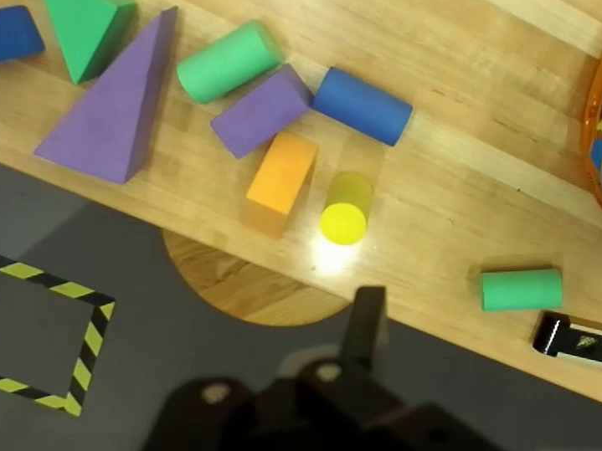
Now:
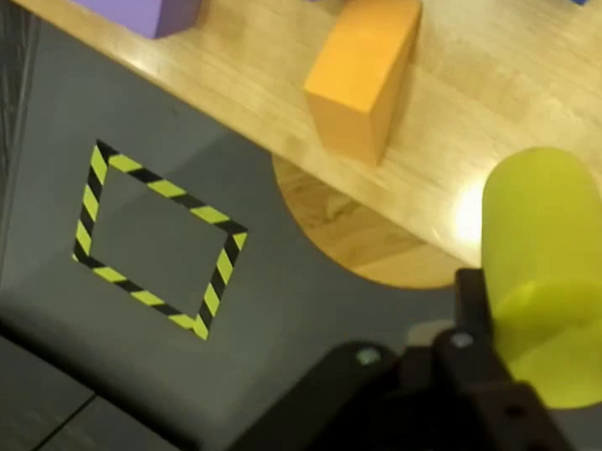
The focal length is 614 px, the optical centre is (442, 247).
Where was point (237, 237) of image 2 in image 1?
[104, 307]
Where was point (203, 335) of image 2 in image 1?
[76, 412]
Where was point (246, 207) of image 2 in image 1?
[113, 278]
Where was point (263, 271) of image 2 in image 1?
[137, 336]
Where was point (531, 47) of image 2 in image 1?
[367, 166]
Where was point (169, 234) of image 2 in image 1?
[28, 316]
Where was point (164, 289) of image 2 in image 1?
[27, 374]
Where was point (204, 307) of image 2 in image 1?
[75, 383]
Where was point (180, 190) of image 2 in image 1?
[37, 270]
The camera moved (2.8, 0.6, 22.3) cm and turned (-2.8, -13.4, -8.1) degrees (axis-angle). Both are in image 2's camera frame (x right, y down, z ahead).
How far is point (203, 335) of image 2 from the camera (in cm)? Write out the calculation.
In image 1: (76, 412)
Lens distortion: small
Without the rotation = (76, 412) rotated by (2.8, 13.4, 8.1) degrees = (237, 327)
Parallax in x = 237 - 203 = 34 px
Pixels from centre = 237 - 442 = -205 px
Depth = (focal length * move right - pixels from centre * move ahead) / parallax = (614 * 2.8 - (-205) * 22.3) / 34 = (1719.2 - (-4571.5)) / 34 = 6290.7 / 34 = 185.0 cm
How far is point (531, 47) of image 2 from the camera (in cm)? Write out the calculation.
In image 1: (367, 166)
Lens distortion: small
Without the rotation = (367, 166) rotated by (2.8, 13.4, 8.1) degrees = (525, 135)
Parallax in y = 135 - 47 = 88 px
Pixels from centre = 135 - 247 = -112 px
Depth = (focal length * move down - pixels from centre * move ahead) / parallax = (614 * 0.6 - (-112) * 22.3) / 88 = (368.4 - (-2497.6)) / 88 = 2866 / 88 = 32.6 cm
